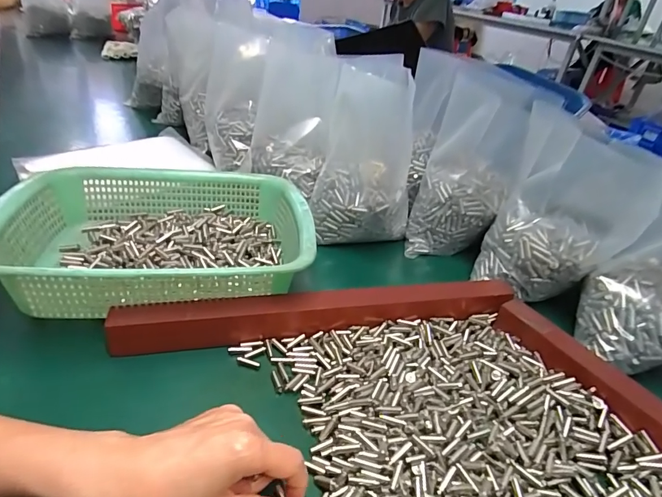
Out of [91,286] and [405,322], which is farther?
[405,322]

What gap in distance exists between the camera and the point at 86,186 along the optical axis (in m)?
0.490

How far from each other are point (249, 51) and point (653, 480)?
721mm

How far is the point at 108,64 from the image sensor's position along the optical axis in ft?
4.034

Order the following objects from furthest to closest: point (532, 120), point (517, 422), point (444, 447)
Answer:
point (532, 120)
point (517, 422)
point (444, 447)

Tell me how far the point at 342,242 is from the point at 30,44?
1429 mm

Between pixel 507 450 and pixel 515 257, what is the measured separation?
0.699 ft

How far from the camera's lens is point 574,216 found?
446 mm

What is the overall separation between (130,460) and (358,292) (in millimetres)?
241

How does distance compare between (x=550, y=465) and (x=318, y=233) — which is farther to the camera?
(x=318, y=233)

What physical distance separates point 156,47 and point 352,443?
0.808 metres

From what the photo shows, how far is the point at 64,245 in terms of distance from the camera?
1.501 ft

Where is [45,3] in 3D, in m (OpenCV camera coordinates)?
(-0.900, -0.773, 1.296)

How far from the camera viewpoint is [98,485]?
22.6cm

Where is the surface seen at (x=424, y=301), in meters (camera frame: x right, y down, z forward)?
(0.096, 0.054, 0.421)

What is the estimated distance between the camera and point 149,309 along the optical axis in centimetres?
36.7

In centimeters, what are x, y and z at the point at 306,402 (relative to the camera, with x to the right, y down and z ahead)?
(-2.0, 12.8, 34.0)

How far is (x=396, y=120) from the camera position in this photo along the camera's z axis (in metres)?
0.511

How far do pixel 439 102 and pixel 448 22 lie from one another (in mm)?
1012

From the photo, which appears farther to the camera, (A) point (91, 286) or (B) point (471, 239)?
(B) point (471, 239)

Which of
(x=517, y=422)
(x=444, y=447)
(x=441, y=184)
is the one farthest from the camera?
(x=441, y=184)

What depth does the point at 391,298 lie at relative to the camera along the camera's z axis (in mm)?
414

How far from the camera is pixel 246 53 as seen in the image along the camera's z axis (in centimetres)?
67.8
